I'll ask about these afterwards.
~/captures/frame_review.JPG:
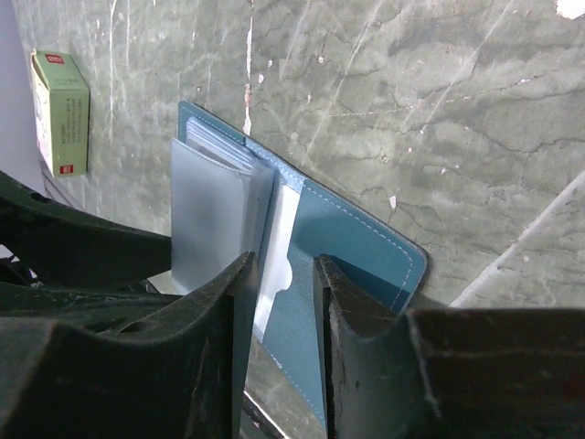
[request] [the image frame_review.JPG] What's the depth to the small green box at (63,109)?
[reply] approximately 0.324 meters
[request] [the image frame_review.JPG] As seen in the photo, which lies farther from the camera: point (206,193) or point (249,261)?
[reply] point (206,193)
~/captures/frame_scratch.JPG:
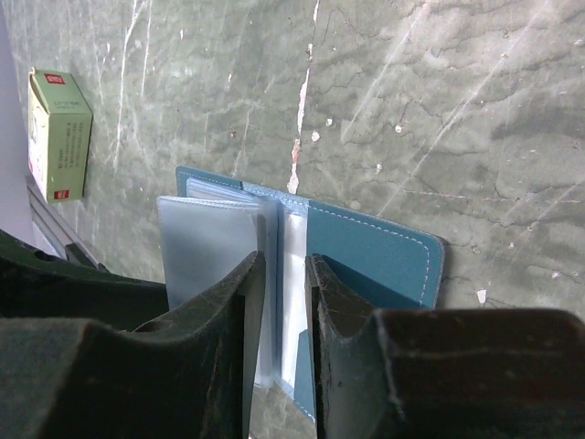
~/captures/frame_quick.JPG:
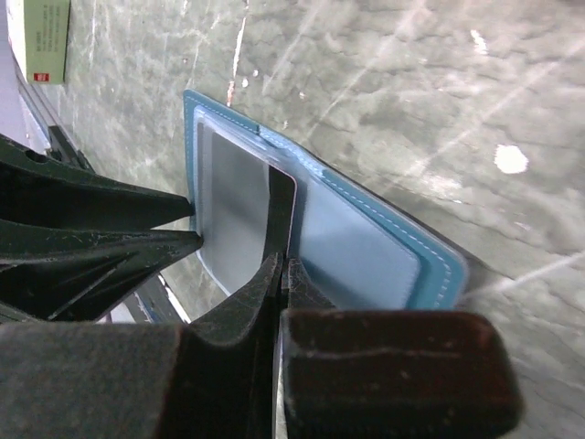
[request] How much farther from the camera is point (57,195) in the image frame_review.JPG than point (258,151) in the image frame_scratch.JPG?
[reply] 0.384 meters
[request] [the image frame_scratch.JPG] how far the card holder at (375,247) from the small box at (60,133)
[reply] approximately 0.292 meters
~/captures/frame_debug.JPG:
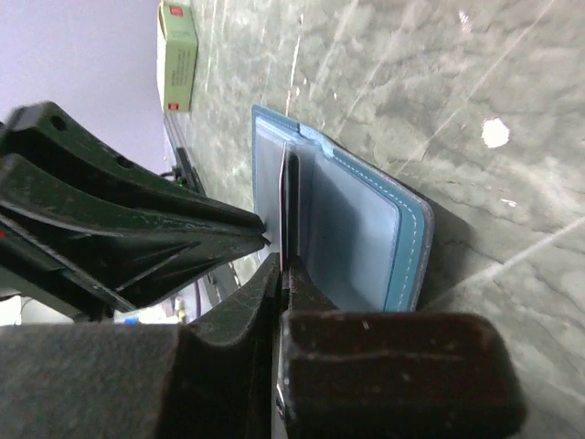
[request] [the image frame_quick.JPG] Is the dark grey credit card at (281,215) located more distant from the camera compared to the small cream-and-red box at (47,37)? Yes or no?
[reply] no
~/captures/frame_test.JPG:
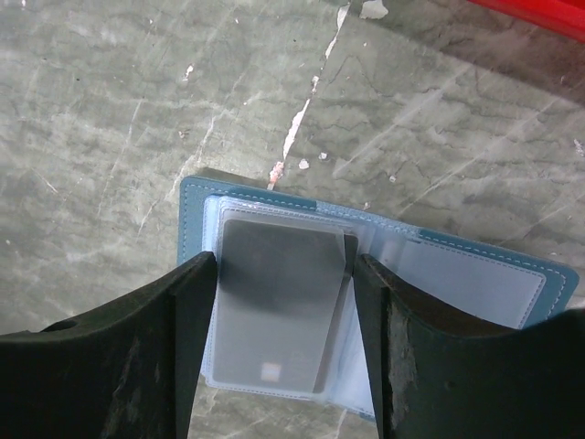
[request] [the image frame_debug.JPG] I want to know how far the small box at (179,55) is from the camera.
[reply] approximately 0.376 meters
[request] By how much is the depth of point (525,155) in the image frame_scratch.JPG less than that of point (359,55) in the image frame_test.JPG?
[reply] 0.034 meters
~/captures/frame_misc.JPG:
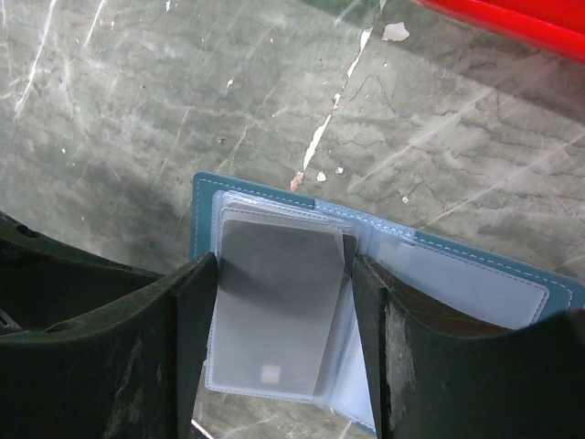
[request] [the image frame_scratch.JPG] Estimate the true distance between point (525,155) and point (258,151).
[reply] approximately 0.108 meters
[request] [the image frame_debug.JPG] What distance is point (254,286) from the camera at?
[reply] approximately 0.103 meters
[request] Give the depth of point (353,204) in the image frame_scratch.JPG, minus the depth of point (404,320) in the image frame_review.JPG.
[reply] 0.099 meters
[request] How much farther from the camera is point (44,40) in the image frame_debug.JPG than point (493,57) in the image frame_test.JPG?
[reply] 0.427 meters
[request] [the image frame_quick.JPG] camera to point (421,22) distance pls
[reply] approximately 0.097 meters
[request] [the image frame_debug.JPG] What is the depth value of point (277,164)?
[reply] approximately 0.186 meters
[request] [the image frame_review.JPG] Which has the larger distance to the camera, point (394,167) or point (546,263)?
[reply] point (394,167)
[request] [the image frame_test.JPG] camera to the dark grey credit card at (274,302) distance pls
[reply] approximately 0.150 meters
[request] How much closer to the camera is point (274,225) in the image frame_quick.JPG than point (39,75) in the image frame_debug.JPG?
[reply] 0.417 meters
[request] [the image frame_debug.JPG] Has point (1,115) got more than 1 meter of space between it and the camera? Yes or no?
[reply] no
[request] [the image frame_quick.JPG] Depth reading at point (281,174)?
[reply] approximately 0.145 meters
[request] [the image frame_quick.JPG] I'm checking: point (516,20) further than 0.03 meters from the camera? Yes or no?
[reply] yes
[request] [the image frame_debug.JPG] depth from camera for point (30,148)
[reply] approximately 0.156 meters
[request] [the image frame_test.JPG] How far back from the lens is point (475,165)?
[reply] approximately 0.134 meters
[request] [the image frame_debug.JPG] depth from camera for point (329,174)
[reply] approximately 0.148 meters
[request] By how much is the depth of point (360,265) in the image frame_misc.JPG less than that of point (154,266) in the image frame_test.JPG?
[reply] 0.053 meters
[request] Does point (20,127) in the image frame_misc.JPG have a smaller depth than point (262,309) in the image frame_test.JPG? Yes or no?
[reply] no
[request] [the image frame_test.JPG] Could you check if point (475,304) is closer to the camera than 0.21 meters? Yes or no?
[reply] yes
